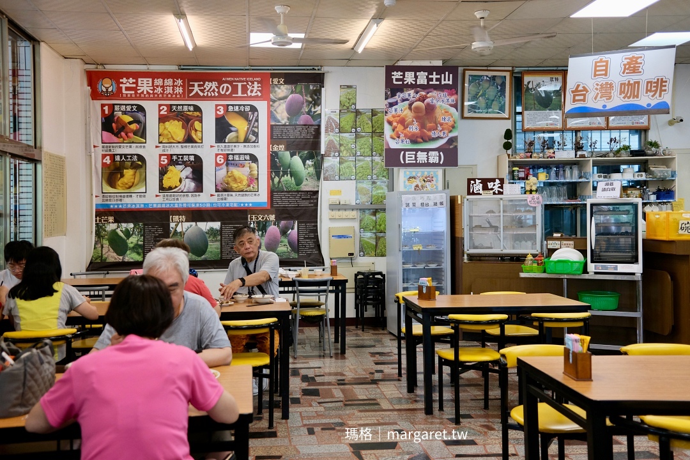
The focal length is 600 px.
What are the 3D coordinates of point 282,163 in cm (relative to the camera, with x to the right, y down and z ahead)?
(-88, -94, 844)

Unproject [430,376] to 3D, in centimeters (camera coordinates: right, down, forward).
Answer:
(66, 113, 459)

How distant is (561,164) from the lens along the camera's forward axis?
888cm

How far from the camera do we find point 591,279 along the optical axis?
265 inches

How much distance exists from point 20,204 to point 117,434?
5985mm

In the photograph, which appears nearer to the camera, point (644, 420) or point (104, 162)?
point (644, 420)

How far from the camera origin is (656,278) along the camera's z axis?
6.28 m

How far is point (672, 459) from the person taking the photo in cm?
278

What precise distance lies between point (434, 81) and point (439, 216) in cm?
187

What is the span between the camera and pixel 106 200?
8.16 meters

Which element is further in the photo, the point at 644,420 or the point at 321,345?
the point at 321,345

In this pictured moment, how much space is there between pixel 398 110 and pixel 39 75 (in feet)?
14.6

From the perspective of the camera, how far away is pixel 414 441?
4.02 m

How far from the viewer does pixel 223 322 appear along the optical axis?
4.01 meters

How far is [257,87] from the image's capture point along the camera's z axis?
839 cm

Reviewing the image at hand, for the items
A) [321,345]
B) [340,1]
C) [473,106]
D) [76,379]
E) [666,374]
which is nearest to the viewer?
[76,379]

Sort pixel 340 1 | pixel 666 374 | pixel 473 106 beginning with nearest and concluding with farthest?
pixel 666 374
pixel 340 1
pixel 473 106

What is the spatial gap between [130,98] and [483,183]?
489 cm

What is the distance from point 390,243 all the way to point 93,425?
6722mm

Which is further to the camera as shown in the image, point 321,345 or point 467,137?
point 467,137

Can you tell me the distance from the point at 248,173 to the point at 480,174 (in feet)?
11.1

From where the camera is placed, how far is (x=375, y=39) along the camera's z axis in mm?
7336

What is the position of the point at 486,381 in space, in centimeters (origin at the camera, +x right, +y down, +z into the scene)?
(109, 117, 461)
